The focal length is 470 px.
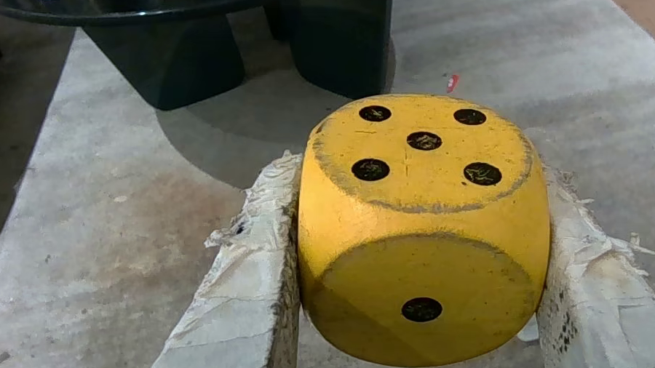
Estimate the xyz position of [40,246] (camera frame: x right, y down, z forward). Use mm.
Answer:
(-563, 125, 974)

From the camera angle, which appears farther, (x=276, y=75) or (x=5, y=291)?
(x=276, y=75)

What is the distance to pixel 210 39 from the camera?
1082 millimetres

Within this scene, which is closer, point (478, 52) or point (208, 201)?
point (208, 201)

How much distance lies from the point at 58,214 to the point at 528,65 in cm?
109.3

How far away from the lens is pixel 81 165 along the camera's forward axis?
43.87 inches

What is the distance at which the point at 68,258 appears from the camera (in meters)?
0.941

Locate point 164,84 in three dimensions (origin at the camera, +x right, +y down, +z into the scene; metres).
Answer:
(-0.371, -0.229, 1.127)

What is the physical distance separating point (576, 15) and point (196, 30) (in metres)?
0.947

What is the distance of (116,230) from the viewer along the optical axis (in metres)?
0.967

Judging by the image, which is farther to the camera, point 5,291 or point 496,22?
point 496,22

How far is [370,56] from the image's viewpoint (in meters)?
0.965

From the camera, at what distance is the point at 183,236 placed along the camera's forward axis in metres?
0.926

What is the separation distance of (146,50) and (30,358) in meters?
0.631

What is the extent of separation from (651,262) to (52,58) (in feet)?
5.223

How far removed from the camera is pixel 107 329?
2.710 feet

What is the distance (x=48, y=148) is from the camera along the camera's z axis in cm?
117.5
